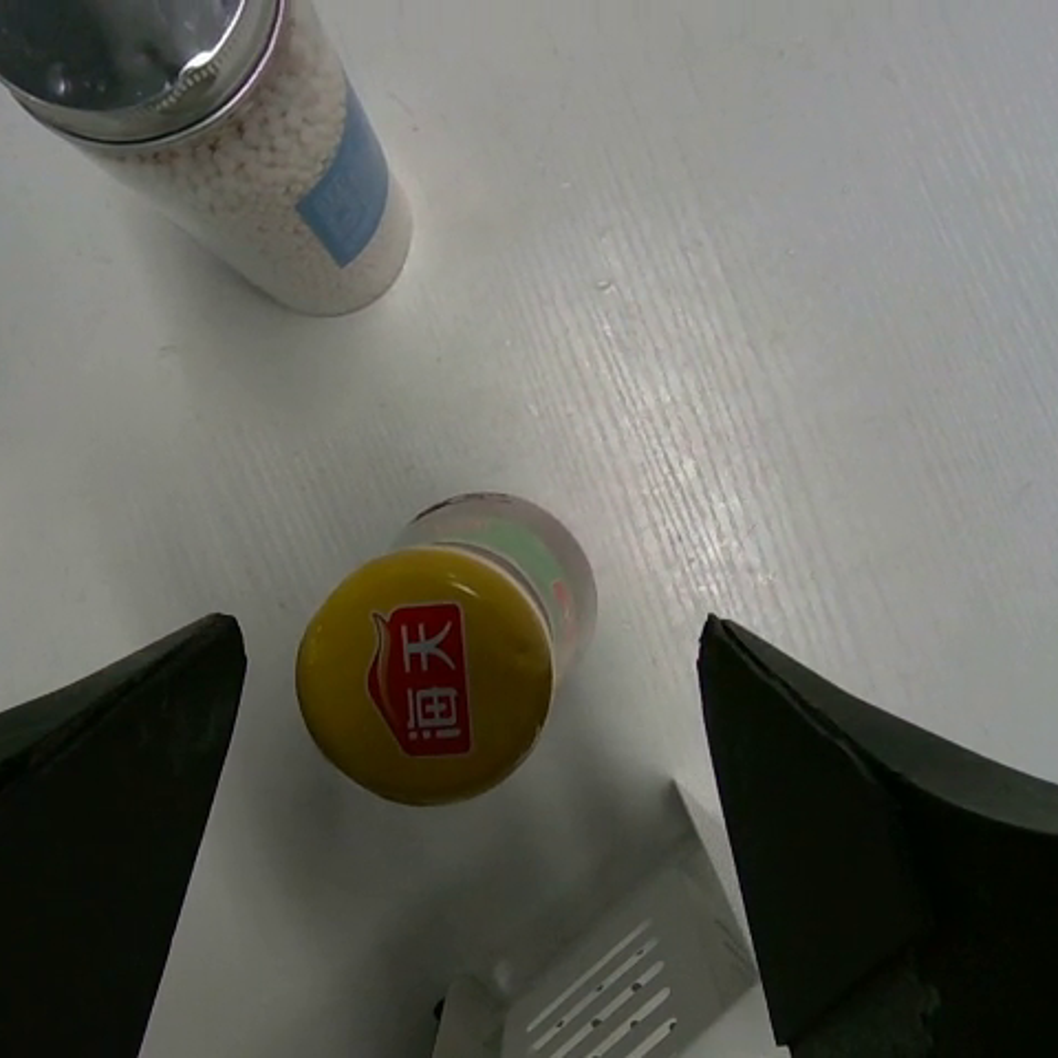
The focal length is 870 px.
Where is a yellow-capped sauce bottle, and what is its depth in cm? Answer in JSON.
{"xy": [439, 651], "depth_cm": 10.7}
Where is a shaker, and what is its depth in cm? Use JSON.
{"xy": [219, 104], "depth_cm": 15.7}
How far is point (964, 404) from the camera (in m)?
0.286
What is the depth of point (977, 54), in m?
0.283
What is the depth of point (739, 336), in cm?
29.0
